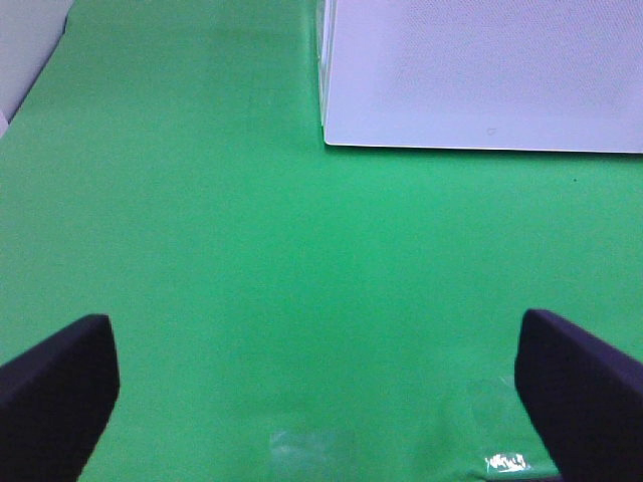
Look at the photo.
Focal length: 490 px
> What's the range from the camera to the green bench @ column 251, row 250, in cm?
roughly 44.7 cm
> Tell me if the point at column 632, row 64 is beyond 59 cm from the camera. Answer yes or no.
no
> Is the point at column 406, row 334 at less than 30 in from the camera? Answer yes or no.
yes
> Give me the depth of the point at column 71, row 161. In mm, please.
roughly 508 mm
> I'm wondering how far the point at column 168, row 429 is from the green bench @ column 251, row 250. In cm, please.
roughly 16.0 cm
